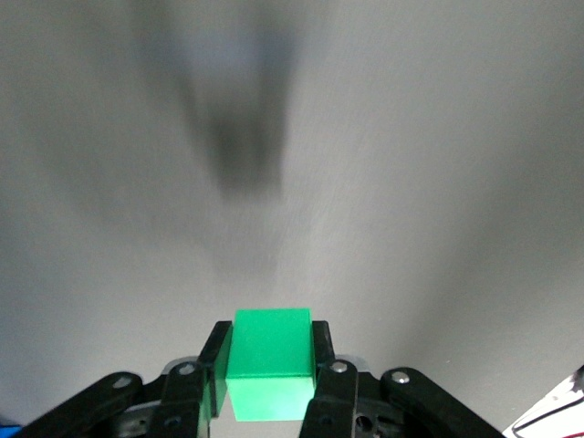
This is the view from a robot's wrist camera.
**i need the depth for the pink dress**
I'd need a view that shows the pink dress, and this one doesn't.

**What is the distance between the camera and the green cube?**
About 13.6 cm.

**Distance from camera to pixel (125,361): does it exceed 20 cm?**
Yes.

